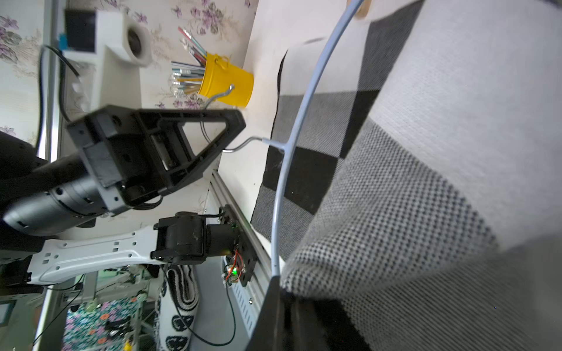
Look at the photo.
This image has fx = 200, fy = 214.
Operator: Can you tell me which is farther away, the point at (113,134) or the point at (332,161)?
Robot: the point at (332,161)
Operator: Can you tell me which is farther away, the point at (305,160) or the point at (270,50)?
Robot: the point at (270,50)
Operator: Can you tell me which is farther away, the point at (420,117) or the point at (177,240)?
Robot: the point at (177,240)
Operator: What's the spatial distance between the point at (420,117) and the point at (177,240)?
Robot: about 0.386 metres
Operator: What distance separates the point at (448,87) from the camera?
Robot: about 0.064 metres
